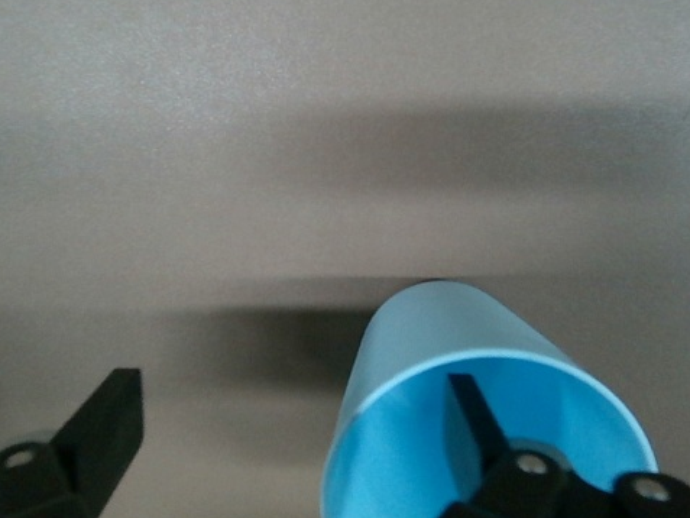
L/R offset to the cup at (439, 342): right: 4 cm
